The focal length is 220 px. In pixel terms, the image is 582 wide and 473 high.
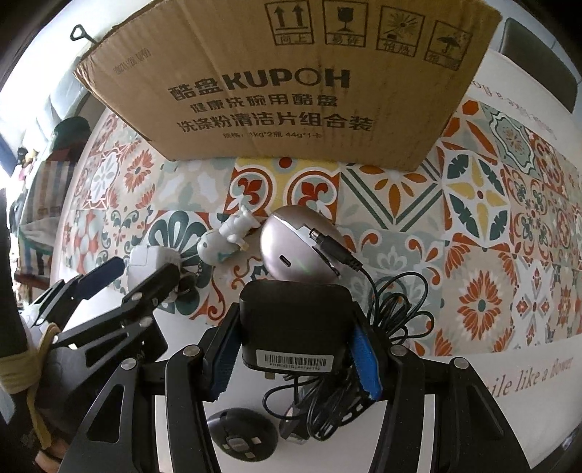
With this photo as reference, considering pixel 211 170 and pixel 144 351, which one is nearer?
pixel 144 351

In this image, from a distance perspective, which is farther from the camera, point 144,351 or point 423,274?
point 423,274

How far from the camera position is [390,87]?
0.262 ft

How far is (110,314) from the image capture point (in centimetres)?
8.3

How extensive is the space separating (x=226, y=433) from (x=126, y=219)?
0.24 m

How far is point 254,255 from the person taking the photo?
0.17m

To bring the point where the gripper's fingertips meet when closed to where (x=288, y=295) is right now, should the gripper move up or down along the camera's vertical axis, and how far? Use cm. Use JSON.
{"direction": "up", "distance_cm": 1.7}

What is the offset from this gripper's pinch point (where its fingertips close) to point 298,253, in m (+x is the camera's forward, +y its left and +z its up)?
(0.006, -0.002, 0.035)

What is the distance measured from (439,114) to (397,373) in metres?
0.13

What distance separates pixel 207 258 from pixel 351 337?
11.0cm

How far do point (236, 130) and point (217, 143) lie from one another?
28 millimetres

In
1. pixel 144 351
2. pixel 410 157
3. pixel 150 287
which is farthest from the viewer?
pixel 410 157

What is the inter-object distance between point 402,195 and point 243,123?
0.429ft

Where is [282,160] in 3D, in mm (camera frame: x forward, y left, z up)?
(180, 10, 76)

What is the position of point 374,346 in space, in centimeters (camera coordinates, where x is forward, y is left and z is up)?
(7.6, -3.0, -3.6)

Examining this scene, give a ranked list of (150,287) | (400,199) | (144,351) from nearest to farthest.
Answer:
1. (144,351)
2. (150,287)
3. (400,199)

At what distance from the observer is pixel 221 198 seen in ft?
0.60

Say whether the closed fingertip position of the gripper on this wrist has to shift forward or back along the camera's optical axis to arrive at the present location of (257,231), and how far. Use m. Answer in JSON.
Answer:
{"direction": "forward", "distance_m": 0.042}

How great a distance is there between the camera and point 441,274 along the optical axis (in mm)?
147

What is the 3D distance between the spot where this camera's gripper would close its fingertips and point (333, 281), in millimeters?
30

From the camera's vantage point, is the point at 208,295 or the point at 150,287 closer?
the point at 150,287

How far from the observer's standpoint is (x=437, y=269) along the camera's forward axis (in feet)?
0.49

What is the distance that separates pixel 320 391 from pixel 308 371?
0.03 m

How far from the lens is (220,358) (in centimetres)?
7.2

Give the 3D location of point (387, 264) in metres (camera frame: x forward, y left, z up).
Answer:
(0.155, -0.068, -0.010)

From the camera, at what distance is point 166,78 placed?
8.1 centimetres

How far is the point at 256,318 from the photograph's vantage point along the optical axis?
90 mm
